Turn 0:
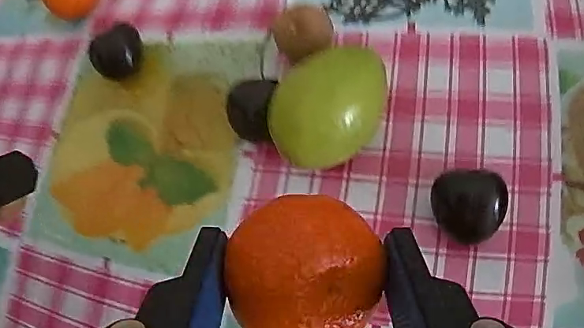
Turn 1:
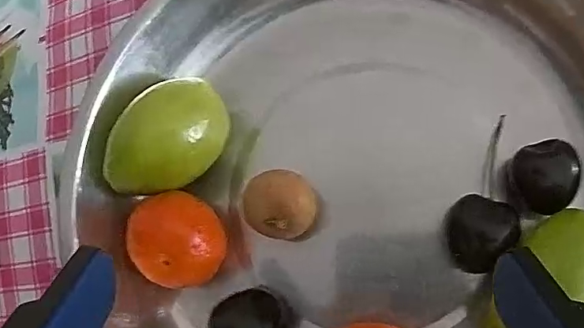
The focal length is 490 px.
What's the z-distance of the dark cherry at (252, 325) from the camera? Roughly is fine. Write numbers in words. sixteen centimetres
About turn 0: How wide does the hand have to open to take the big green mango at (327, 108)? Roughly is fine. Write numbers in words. five centimetres
